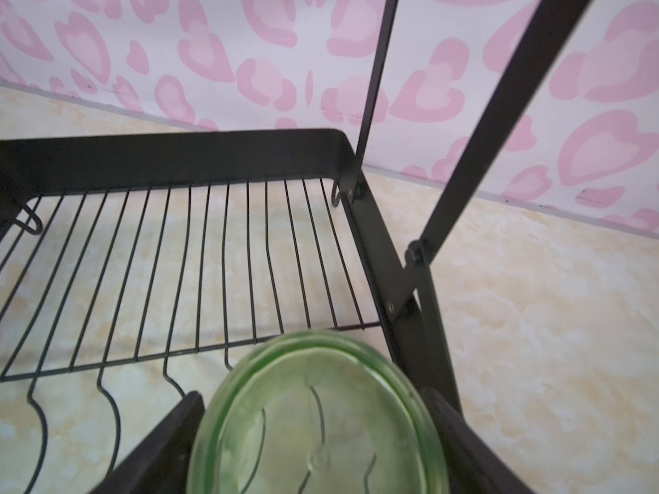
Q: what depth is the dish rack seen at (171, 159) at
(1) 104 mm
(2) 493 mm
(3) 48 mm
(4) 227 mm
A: (4) 227 mm
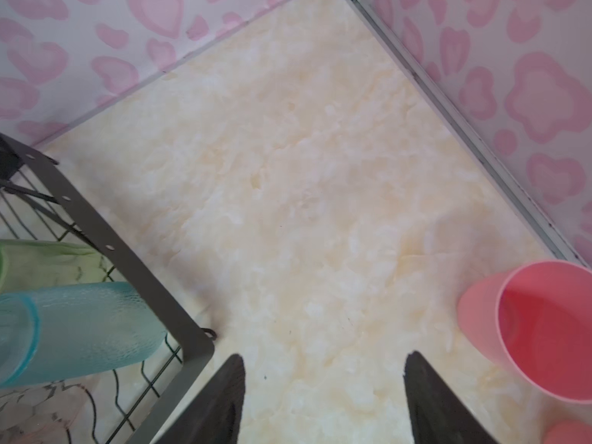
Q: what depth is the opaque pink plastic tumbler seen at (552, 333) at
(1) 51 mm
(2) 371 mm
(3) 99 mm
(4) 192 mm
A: (4) 192 mm
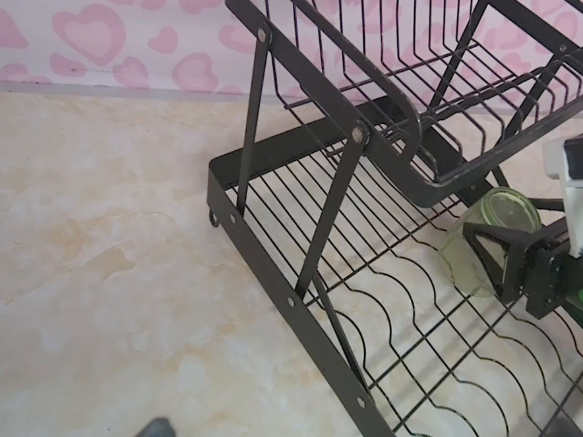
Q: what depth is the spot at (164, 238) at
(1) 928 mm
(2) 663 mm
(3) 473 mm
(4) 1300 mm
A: (3) 473 mm
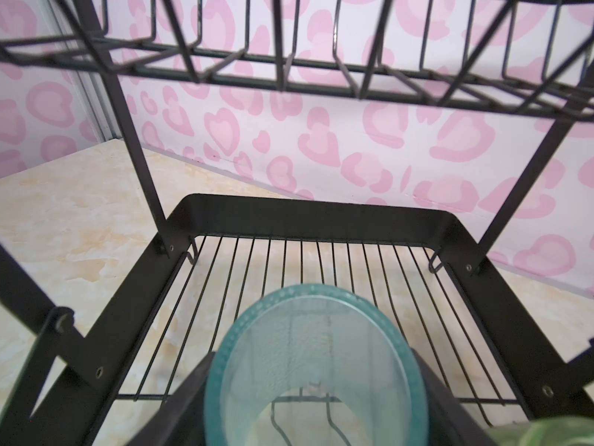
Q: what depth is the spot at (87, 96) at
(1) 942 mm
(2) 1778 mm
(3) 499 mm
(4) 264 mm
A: (3) 499 mm
